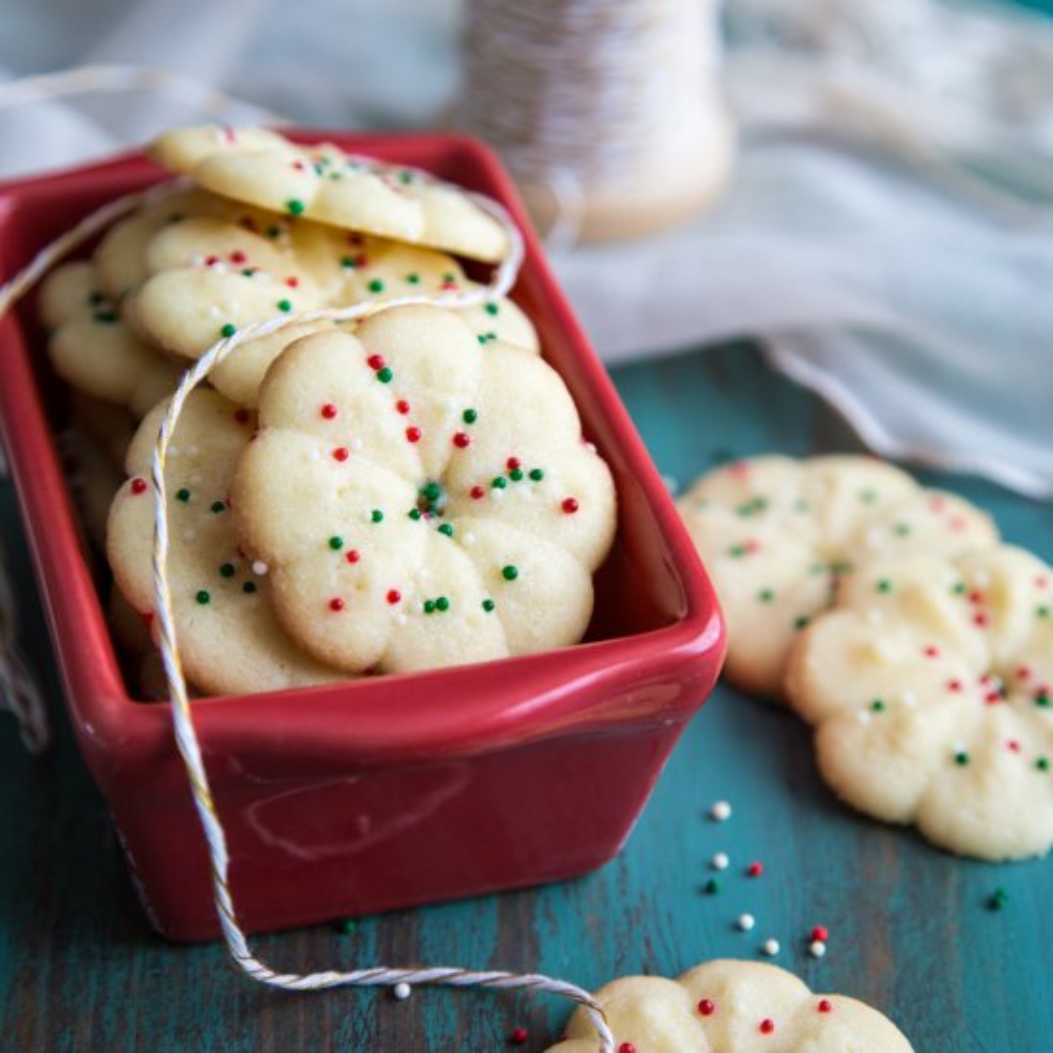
the cookie with sprinkles seen at (424, 498) grasp width (mm) ... 48
the flower-shaped cookie seen at (286, 282) max extent (mm) ... 49
sensor-to-flower-shaped cookie seen at (286, 282) distance (mm) ... 289
depth at the cookie with sprinkles seen at (424, 498) (mm) ... 272
